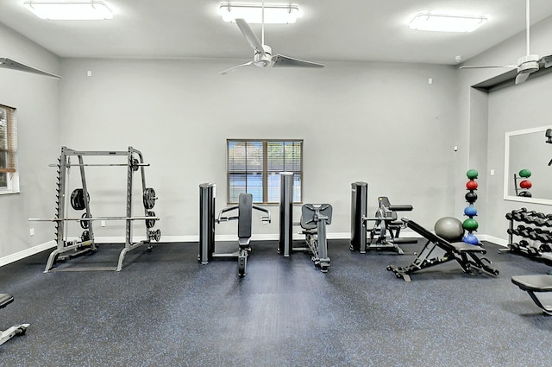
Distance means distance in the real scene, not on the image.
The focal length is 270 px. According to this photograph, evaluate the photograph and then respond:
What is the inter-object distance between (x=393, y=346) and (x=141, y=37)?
17.1 feet

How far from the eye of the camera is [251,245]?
4.98m

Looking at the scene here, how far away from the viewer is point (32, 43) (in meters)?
4.46

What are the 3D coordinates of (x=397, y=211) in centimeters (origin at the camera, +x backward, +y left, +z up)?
(-501, -222, -50)

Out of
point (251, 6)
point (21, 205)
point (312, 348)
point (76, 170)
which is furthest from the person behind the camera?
point (76, 170)

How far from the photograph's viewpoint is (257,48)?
113 inches

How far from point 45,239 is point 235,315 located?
4.26m

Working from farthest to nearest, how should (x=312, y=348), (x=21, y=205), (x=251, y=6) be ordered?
(x=21, y=205)
(x=251, y=6)
(x=312, y=348)

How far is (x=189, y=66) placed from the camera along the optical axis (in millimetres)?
5164

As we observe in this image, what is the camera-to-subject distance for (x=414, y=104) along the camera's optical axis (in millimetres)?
5457

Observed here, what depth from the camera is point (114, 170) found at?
5141 millimetres

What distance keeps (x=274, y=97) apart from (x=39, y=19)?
364cm

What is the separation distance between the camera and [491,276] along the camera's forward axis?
351 cm

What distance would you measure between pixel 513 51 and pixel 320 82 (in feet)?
10.1

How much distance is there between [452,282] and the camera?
3.33m

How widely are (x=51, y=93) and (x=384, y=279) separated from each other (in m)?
6.21

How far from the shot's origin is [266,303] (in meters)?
2.81

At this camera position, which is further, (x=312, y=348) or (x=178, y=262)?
(x=178, y=262)

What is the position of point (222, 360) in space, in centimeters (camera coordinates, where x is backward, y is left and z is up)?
(-195, 38, -126)

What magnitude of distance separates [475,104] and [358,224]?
3.35m

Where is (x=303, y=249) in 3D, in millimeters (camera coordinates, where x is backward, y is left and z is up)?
(-4594, -455, -1113)

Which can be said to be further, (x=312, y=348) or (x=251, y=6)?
(x=251, y=6)
